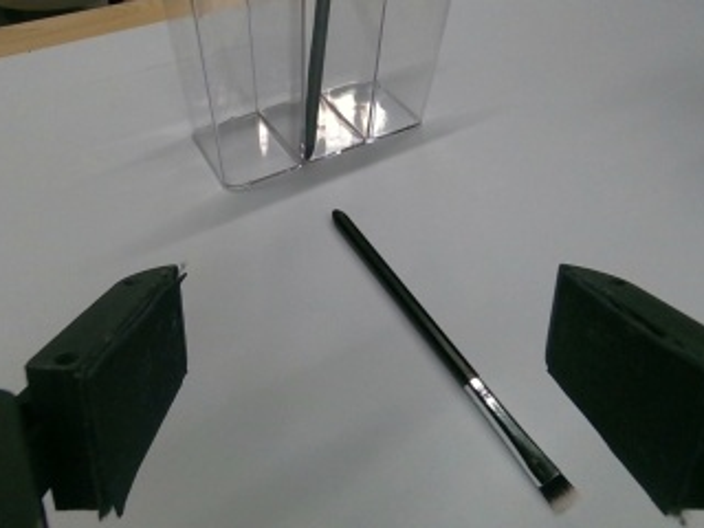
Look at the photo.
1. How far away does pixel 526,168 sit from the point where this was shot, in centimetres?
27 cm
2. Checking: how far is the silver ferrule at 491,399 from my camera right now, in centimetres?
18 cm
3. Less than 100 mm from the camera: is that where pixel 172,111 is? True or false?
false
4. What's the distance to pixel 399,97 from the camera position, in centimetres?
26 cm
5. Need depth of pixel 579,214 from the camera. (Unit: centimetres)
25 cm
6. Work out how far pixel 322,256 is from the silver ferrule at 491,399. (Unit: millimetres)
94 mm
